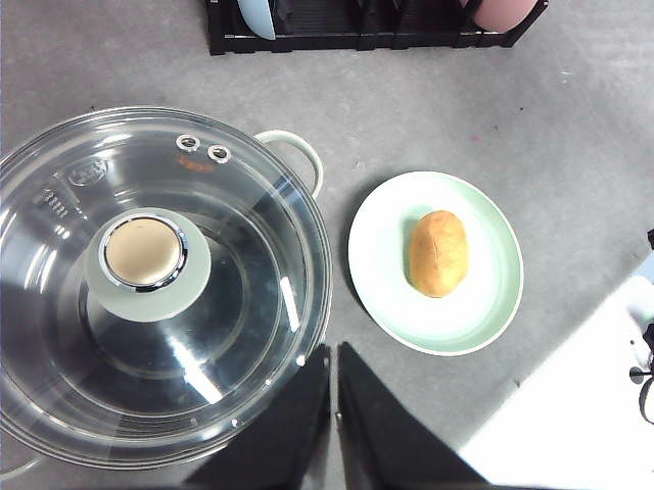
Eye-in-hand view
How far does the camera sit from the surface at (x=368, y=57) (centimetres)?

Approx. 58.6 centimetres.

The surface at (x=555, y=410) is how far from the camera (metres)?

Approx. 0.508 metres.

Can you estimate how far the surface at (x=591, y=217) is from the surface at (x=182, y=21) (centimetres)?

Approx. 55.4 centimetres.

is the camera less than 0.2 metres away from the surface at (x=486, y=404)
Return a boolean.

False

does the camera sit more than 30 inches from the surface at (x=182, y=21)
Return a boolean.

False

